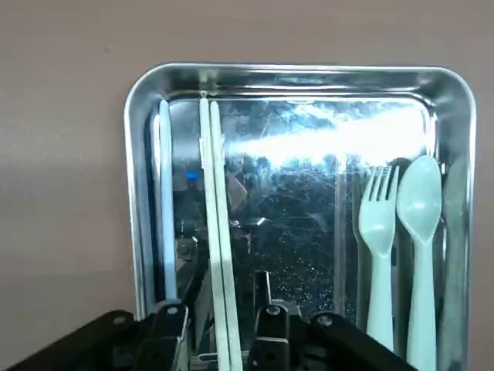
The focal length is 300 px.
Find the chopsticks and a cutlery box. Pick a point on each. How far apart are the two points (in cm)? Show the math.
Chopsticks: pixel (217, 201), depth ≈ 17.5 cm
Cutlery box: pixel (300, 81), depth ≈ 17.9 cm
Difference across the image ≈ 8.7 cm
Depth difference = 17.9 - 17.5 = 0.4 cm
Straight-line distance = √(difference across the image² + depth difference²) = √(8.7² + 0.4²) = 8.7 cm
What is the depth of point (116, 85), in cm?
17.2
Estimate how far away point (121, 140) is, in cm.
17.4
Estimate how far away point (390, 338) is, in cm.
19.7
